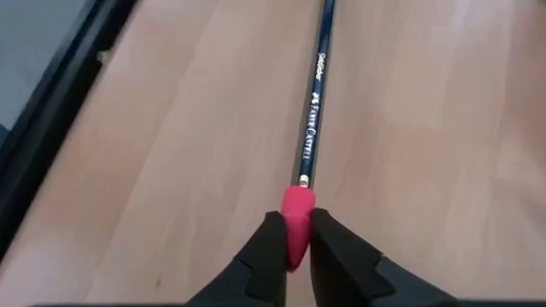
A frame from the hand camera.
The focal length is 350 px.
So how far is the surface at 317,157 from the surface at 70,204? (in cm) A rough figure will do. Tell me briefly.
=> I'd say 11 cm.
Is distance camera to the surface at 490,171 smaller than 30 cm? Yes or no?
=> yes
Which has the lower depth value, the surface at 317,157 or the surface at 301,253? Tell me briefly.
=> The surface at 301,253 is closer to the camera.
